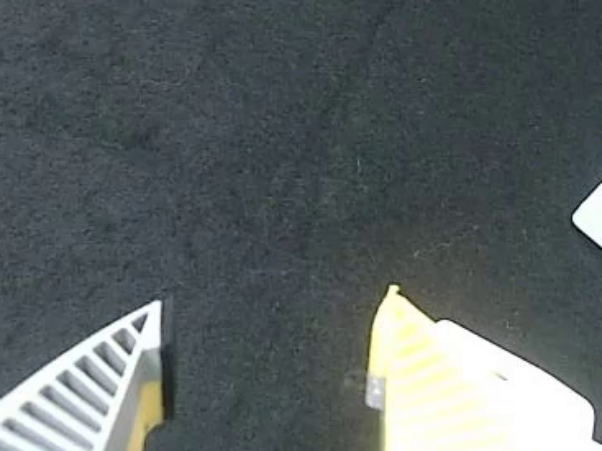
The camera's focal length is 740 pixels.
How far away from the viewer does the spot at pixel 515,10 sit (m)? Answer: 0.320 metres
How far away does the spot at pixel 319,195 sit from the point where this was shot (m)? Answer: 0.251 metres
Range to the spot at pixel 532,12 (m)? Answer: 0.321 metres
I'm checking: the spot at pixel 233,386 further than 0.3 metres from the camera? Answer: no
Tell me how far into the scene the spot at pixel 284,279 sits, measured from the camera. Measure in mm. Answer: 233 millimetres
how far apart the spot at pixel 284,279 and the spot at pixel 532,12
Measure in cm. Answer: 17.0 centimetres
